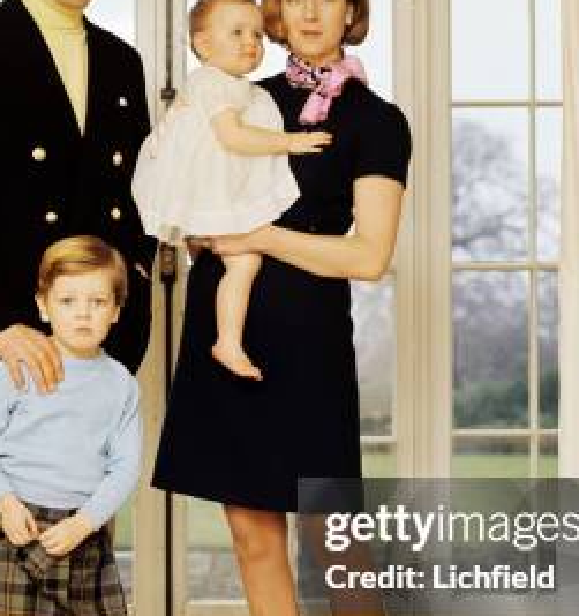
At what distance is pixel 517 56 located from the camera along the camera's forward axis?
4.55m

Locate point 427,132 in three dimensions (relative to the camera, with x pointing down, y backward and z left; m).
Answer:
(-0.46, -4.45, -0.36)

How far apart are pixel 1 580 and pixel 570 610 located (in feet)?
3.65

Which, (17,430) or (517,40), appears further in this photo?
(517,40)

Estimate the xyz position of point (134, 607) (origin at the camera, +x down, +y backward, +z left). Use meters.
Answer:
(0.79, -4.41, 0.41)

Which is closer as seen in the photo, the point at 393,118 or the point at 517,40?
the point at 393,118

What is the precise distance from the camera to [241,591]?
4.52 m

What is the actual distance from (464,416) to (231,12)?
6.12ft

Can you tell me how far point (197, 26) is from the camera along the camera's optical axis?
10.5 feet

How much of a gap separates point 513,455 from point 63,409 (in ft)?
6.82

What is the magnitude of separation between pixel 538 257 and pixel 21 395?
190cm

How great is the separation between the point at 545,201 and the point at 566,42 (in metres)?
1.25

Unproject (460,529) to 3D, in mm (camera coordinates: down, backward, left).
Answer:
(624, -4741, -480)

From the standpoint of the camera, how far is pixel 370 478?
4020mm

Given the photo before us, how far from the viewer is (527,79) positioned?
14.9 feet

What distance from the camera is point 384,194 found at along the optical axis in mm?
3266

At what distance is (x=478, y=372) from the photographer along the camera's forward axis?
4658mm

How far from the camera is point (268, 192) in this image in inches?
127

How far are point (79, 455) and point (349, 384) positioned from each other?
0.57 meters

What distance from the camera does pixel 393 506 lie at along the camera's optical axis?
4.48 meters

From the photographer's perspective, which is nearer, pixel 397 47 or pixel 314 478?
pixel 314 478
